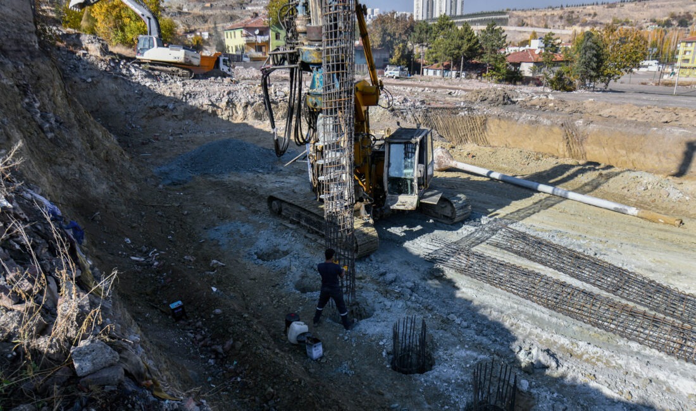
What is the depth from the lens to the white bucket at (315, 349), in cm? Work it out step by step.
Edges: (314, 336), (314, 360)
Real size across the line of sight ≈ 34.4 cm
Size in pixels = 360 - 336 = 24 px
Focal length ≈ 440 px
Depth = focal length × real size / size in pixels = 440 × 34.4 / 24 = 630.7 cm
